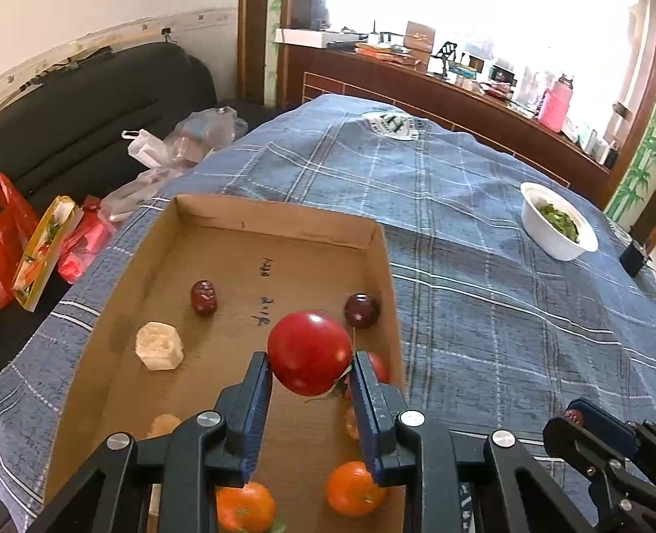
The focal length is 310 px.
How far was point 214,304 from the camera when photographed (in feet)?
0.738

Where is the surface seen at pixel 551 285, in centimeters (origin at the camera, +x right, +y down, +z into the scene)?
(28.6, 2.1, 31.7)

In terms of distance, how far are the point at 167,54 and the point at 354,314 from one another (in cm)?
118.2

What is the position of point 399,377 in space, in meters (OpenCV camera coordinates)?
(0.047, 0.072, 0.188)

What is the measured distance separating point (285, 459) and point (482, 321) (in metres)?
0.217

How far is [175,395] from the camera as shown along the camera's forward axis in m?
0.179

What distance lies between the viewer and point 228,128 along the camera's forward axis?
838mm

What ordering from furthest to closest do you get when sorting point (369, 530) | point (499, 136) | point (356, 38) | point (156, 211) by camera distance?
point (356, 38) → point (499, 136) → point (156, 211) → point (369, 530)

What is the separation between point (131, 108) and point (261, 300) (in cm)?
99.9

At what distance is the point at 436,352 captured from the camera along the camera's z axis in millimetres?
242

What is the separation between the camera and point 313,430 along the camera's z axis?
7.20 inches

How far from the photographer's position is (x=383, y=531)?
0.430 feet

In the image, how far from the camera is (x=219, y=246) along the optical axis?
10.97 inches

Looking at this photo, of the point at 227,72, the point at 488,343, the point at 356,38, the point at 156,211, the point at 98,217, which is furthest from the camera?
the point at 227,72

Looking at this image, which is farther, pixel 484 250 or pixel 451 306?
pixel 484 250

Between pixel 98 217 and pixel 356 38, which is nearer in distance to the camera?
pixel 98 217

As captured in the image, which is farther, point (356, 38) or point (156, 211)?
point (356, 38)

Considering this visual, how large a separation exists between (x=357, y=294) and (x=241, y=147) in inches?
11.40

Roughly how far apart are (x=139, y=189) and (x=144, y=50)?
0.634m

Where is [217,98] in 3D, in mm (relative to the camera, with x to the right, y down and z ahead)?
(-512, -810, 1250)

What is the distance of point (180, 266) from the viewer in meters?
0.255

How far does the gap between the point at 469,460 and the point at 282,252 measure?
246 millimetres

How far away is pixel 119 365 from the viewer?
182 mm
